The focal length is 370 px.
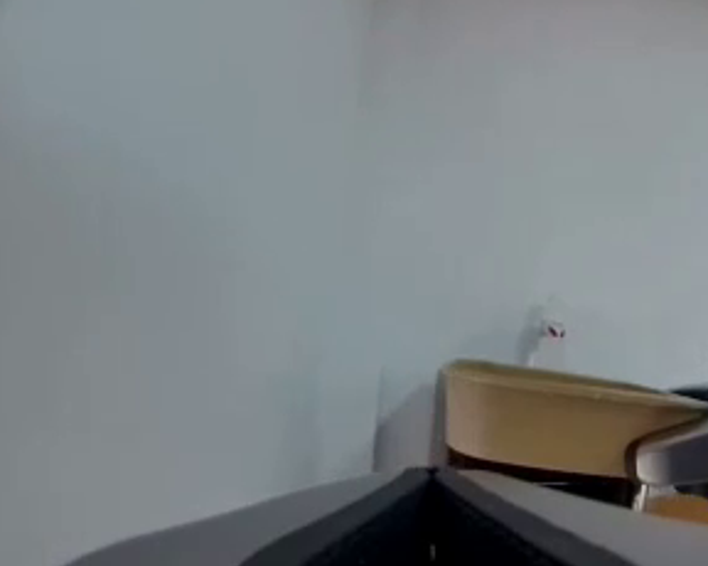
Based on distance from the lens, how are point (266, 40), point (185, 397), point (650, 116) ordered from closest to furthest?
point (185, 397), point (266, 40), point (650, 116)

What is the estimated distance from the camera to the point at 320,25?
0.768 m

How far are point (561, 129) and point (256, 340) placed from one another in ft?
3.416

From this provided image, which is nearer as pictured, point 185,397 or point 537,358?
point 185,397

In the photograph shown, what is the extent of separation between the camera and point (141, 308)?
405 millimetres

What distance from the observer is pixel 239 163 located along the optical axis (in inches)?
22.12

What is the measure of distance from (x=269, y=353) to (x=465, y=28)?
120.7 cm

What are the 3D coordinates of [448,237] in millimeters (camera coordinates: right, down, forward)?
(268, -132, 1031)

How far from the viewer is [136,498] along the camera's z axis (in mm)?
381

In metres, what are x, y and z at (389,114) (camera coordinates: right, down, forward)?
(0.101, -0.532, 1.111)

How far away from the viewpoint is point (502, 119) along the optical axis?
1.030 metres

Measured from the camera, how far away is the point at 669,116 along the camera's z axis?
0.887 metres

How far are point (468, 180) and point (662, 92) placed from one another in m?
0.769

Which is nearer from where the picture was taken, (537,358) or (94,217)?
(94,217)

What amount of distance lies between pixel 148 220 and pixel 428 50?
3.622 ft

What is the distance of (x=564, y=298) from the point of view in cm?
93.6

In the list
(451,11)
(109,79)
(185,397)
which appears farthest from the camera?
(451,11)

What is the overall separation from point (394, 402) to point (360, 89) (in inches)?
37.53

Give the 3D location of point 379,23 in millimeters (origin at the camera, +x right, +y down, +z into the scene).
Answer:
(61, -892, 1133)

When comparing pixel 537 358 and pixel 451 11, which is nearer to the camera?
pixel 537 358

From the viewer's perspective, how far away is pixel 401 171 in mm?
1079

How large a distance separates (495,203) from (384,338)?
0.508 m

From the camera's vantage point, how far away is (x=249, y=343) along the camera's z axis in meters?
0.628
